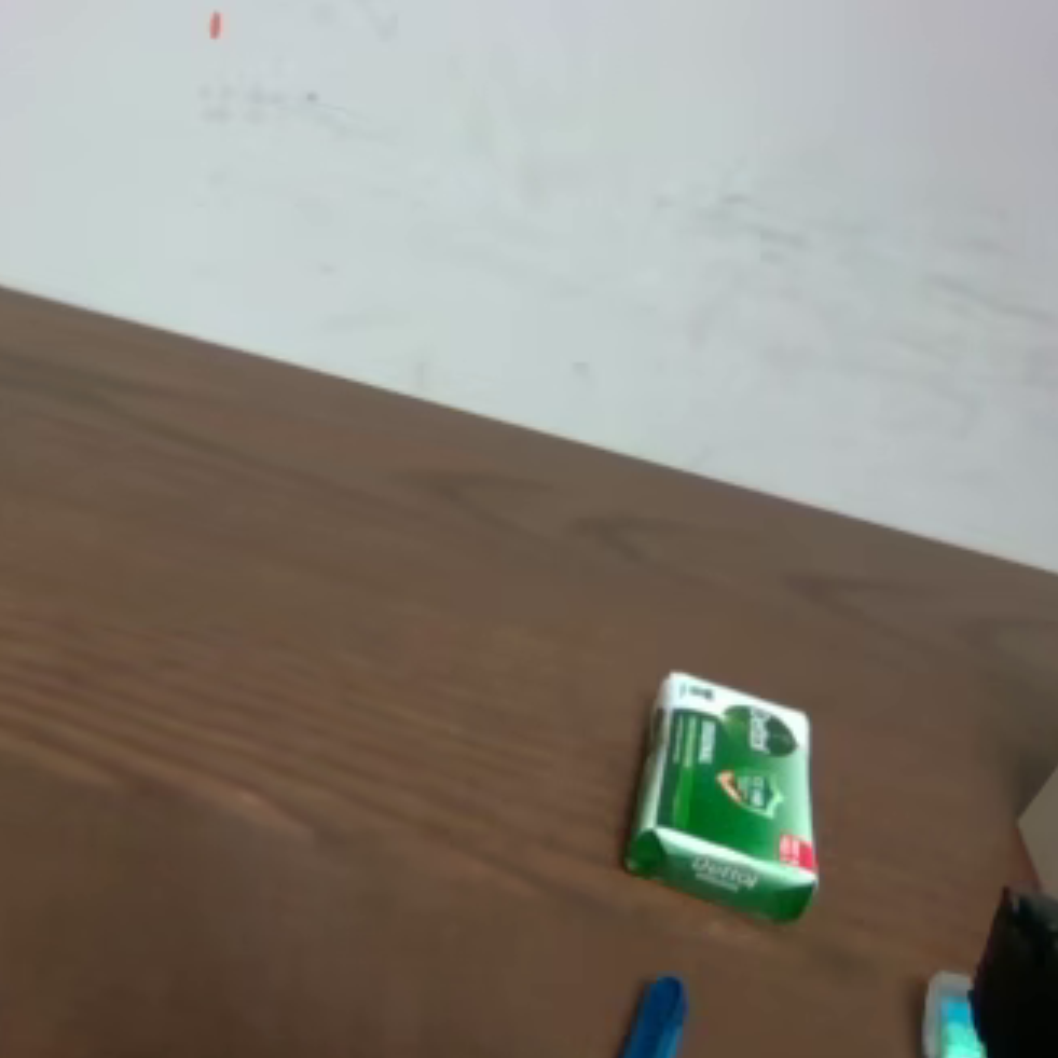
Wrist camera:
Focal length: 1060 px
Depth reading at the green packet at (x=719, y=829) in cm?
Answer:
33.1
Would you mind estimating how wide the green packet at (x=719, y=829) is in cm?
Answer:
5.6
